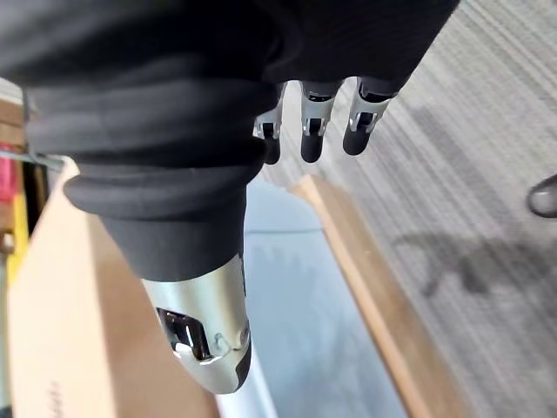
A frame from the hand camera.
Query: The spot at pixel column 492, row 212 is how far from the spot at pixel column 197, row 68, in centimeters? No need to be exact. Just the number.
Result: 57
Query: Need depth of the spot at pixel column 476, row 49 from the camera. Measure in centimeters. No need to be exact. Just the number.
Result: 48
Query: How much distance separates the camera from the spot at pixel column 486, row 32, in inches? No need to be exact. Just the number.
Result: 19
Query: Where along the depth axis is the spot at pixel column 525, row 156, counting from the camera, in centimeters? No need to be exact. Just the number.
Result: 43
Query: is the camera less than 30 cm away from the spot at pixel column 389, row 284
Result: no
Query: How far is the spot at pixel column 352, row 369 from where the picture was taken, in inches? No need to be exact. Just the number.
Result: 11
